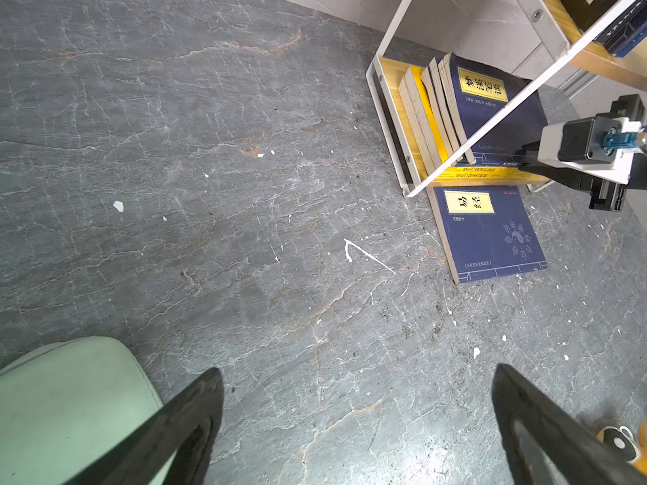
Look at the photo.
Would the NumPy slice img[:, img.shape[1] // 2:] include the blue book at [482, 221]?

yes

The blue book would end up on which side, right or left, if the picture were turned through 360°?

right

